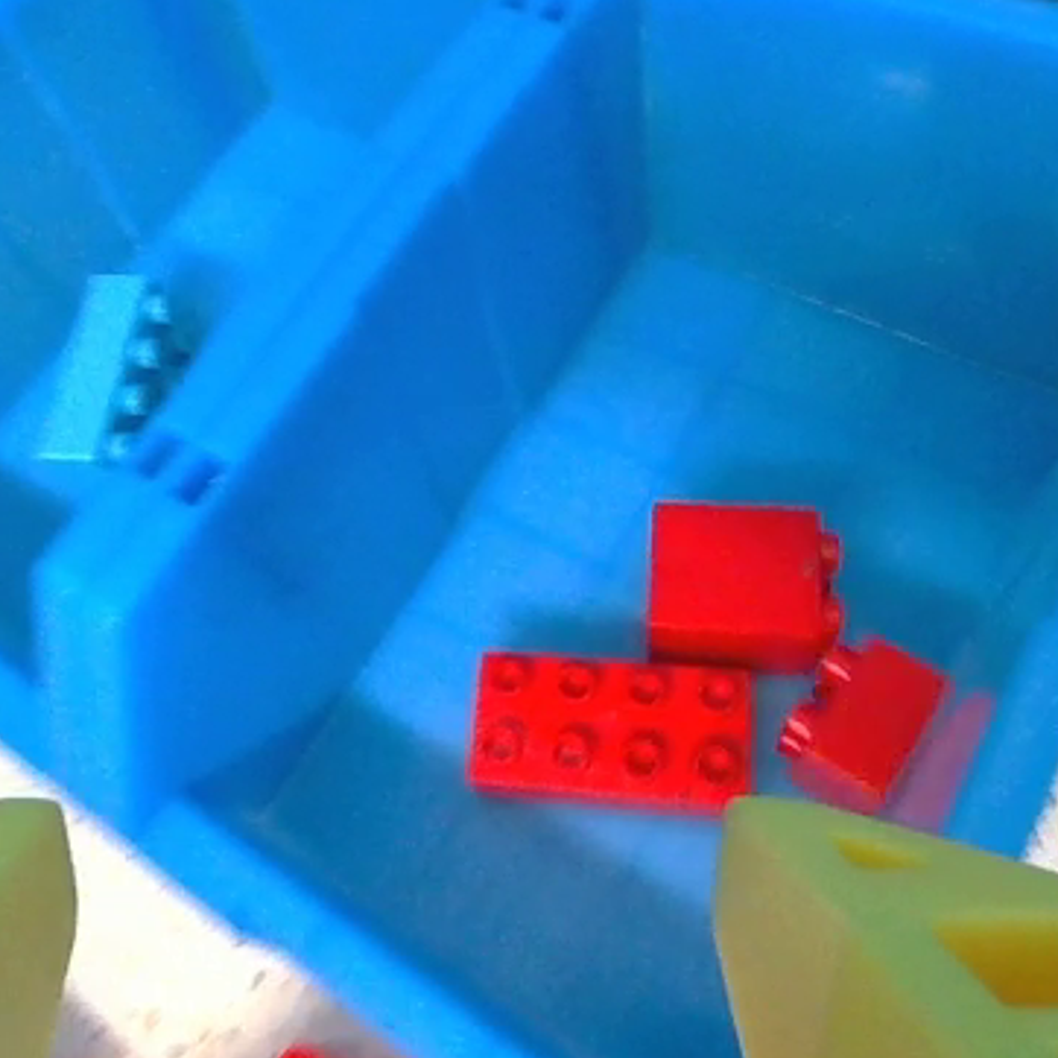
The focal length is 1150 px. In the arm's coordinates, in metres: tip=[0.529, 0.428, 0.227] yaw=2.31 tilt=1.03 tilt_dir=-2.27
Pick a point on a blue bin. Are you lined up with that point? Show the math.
Blue bin: at (550, 206)
Going straight down, the gripper lands at: (575, 1033)
Offset right in the picture ≈ 0.016 m (measured parallel to the ground, though from here the point appears left of the landing spot)
Offset up in the picture ≈ 0.176 m
Picture right, in the arm's axes = (cos(yaw), sin(yaw)) = (cos(2.31), sin(2.31)) = (-0.674, 0.739)
Picture up, in the arm's axes = (-sin(yaw), cos(yaw)) = (-0.739, -0.674)
Move = offset right · picture right + offset up · picture up = 0.016 · (-0.674, 0.739) + 0.176 · (-0.739, -0.674) = (-0.141, -0.107) m
Goal = tip + move = (0.529, 0.428) + (-0.141, -0.107) = (0.388, 0.321) m
Length of the move = √((-0.141)² + (-0.107)²) = 0.177 m
Lined up (within 0.02 m)? 0.177 ≥ 0.02, so no
